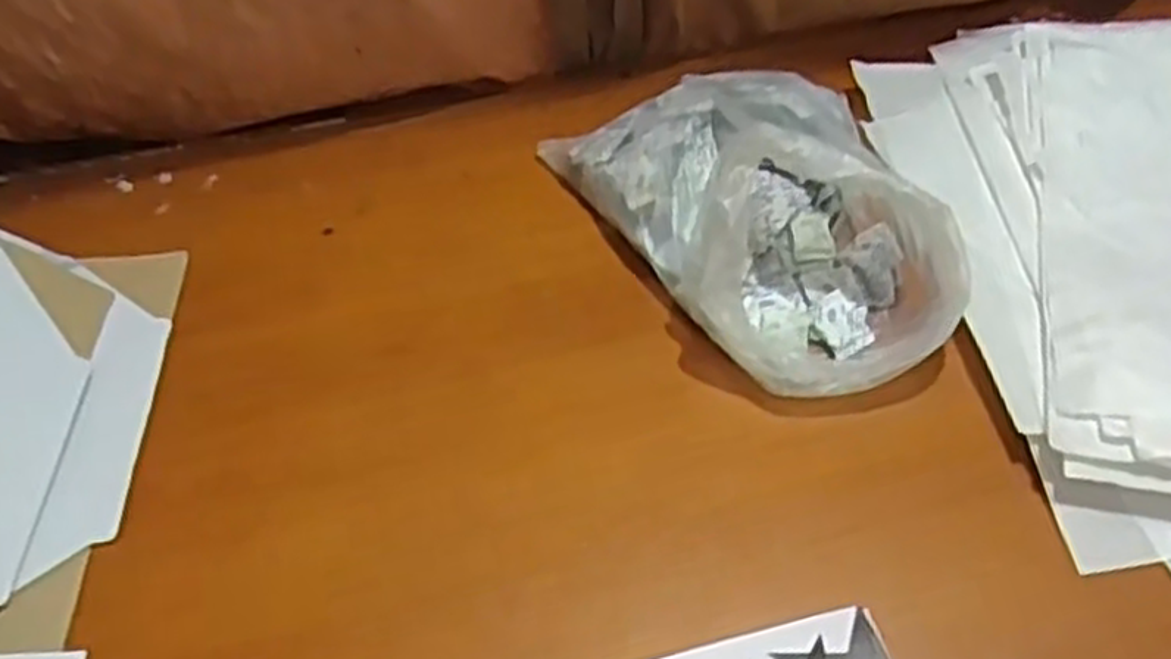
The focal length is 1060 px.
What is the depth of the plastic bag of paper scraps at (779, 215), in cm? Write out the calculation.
Edges: (659, 95), (917, 365)
Physical span ≈ 23.6 cm
Span in pixels = √((917 − 659)² + (365 − 95)²) = 373 px
Depth = focal length × physical span / span in pixels = 1060 × 23.6 / 373 = 67.1 cm
